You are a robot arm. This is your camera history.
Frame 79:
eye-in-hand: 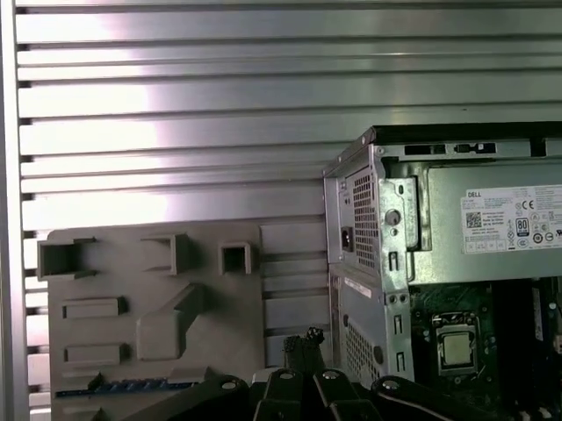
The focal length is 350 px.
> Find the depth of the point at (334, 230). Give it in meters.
Depth: 0.368 m.
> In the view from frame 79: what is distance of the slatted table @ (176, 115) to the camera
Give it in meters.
It's roughly 0.374 m from the lens.
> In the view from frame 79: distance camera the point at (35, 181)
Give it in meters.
0.361 m, roughly.
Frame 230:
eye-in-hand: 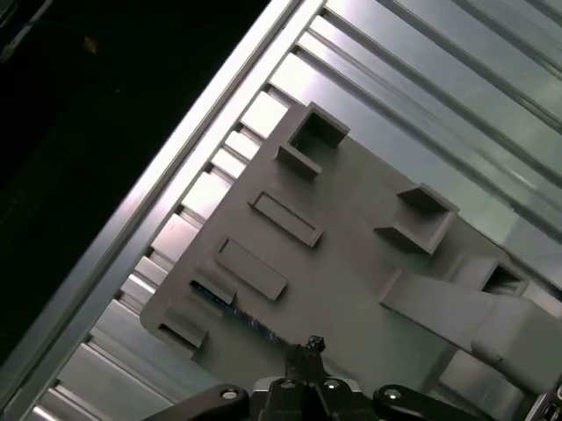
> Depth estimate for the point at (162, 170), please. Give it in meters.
It's roughly 0.267 m from the lens.
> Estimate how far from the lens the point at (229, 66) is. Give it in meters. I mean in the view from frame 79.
Depth: 0.378 m.
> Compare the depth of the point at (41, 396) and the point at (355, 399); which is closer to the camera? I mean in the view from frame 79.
The point at (355, 399) sits closer.
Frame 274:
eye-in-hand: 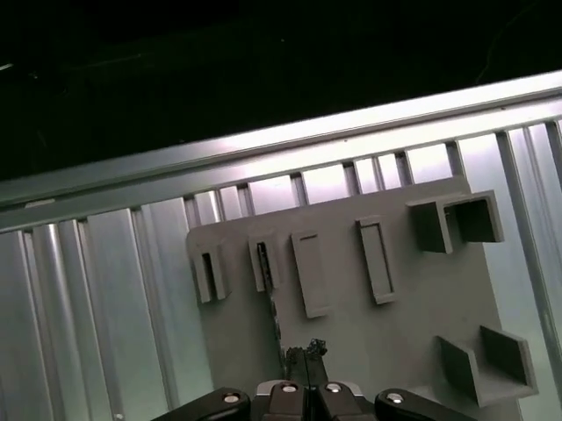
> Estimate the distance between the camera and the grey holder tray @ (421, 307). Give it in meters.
0.245 m from the camera.
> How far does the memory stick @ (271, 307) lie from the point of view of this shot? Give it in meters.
Around 0.235 m.
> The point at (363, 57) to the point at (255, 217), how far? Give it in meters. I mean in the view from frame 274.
It's about 0.960 m.
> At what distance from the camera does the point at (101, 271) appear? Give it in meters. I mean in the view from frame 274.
Somewhere near 0.247 m.
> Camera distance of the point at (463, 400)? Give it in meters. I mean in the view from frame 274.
Depth: 0.244 m.
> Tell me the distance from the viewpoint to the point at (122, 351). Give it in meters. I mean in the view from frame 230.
It's about 0.260 m away.
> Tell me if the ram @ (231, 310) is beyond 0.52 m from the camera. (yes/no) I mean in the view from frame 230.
no
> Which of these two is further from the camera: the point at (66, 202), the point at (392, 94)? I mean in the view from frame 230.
The farther one is the point at (66, 202).
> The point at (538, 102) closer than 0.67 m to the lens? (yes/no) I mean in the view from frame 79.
yes
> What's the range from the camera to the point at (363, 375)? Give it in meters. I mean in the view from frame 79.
Somewhere near 0.258 m.
